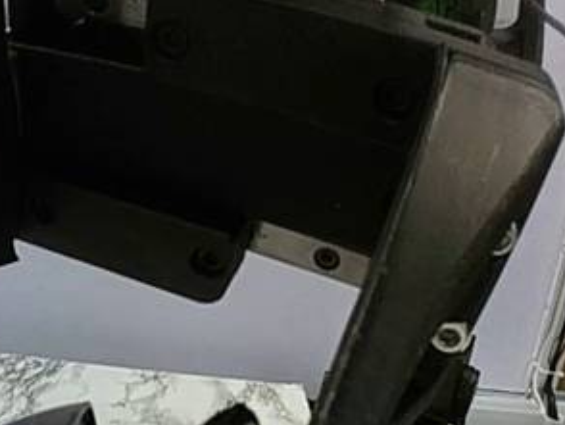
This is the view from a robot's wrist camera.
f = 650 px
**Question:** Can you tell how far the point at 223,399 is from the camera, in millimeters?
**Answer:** It's about 672 mm away.

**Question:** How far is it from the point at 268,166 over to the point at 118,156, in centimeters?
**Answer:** That's roughly 3.3 cm.

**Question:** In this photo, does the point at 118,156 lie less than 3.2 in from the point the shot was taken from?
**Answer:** no

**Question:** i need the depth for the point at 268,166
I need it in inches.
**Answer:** About 5.1 in.

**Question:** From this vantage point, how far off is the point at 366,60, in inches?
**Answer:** It's about 4.0 in away.

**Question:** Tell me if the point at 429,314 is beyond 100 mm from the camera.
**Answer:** no

